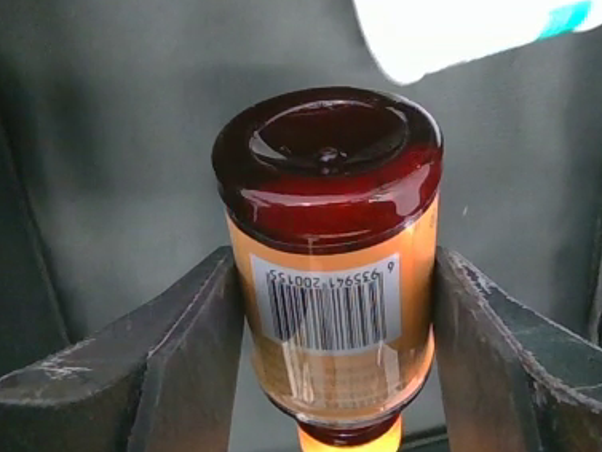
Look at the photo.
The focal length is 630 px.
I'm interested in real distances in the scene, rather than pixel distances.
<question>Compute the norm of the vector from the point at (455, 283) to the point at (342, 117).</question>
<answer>~41 mm.</answer>
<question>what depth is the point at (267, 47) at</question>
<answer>~191 mm.</answer>
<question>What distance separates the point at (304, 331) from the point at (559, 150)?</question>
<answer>~150 mm.</answer>
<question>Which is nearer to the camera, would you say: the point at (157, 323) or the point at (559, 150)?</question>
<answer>The point at (157, 323).</answer>
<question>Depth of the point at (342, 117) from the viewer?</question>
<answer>~129 mm.</answer>
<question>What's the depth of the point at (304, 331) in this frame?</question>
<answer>~123 mm.</answer>
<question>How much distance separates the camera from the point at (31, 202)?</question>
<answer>~199 mm.</answer>
